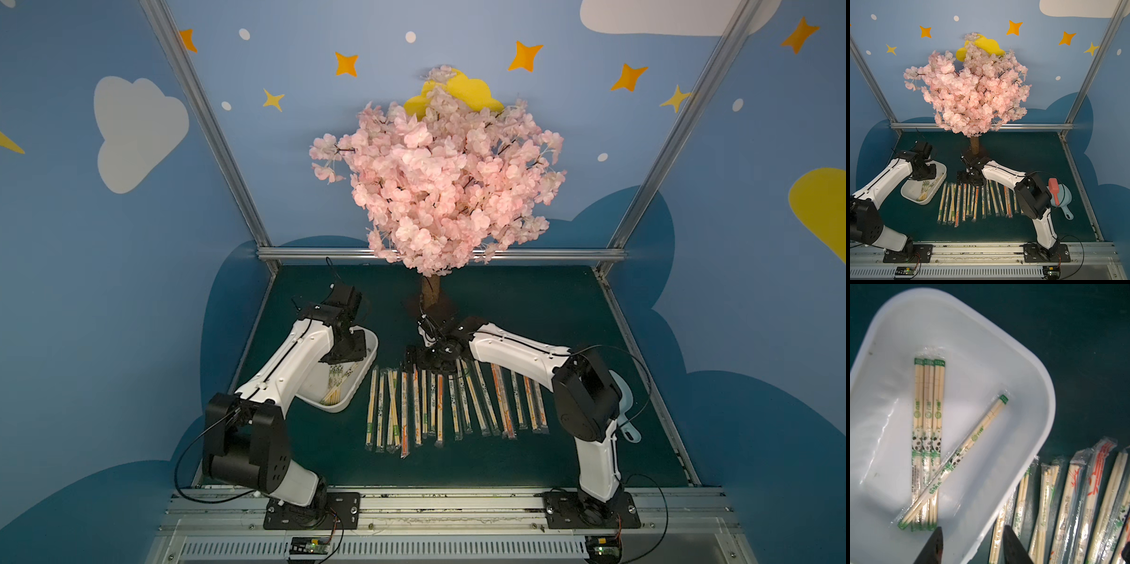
Q: How far past the fingertips, in the pointing direction, is the paired disposable chopsticks @ [927, 431]?
A: about 112 mm
Q: How far laterally do the gripper fingers have to travel to be aligned with the paired disposable chopsticks @ [927, 431]?
A: left: 56 mm
